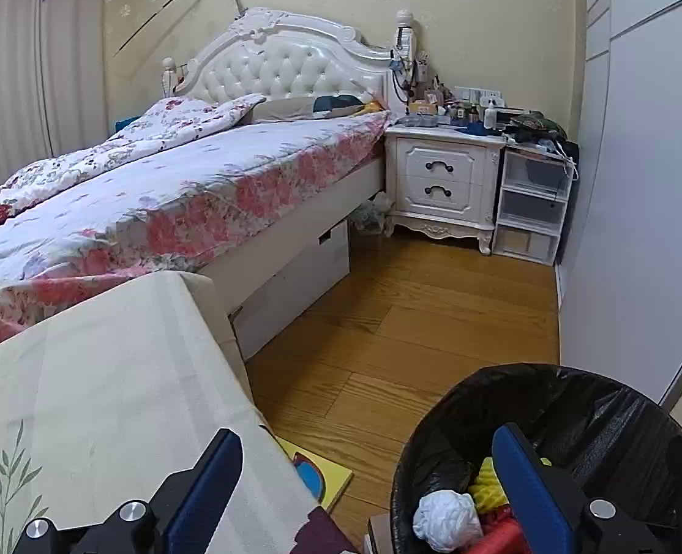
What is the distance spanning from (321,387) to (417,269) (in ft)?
2.446

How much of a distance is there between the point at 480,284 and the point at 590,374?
1.248 meters

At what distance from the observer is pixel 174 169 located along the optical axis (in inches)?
36.78

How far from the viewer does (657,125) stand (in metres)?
0.471

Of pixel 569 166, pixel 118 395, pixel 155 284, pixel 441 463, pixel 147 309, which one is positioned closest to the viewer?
pixel 118 395

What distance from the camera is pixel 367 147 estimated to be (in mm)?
1509

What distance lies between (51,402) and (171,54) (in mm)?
3056

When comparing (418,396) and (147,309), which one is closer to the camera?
(147,309)

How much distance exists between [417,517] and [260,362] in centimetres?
99.9

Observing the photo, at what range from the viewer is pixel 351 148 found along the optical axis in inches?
54.47

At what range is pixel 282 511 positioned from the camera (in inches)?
5.39

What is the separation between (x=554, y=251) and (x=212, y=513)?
1.802 m

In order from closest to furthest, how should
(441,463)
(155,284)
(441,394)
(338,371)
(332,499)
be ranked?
(441,463), (155,284), (332,499), (441,394), (338,371)

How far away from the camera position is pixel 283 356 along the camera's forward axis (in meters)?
1.156

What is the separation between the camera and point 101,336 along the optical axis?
26.0cm

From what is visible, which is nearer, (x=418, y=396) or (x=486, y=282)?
(x=418, y=396)

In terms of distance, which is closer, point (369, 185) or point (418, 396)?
point (418, 396)

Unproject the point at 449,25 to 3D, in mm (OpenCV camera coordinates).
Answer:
(528, -1365, 1612)

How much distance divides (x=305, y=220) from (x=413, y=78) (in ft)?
3.782

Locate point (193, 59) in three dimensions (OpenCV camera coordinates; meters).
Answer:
(-1.064, -1.606, 2.234)

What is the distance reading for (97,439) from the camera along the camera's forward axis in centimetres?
17.2

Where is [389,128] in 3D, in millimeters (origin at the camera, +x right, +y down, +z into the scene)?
(204, -673, 1595)

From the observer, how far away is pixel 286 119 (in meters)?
1.745
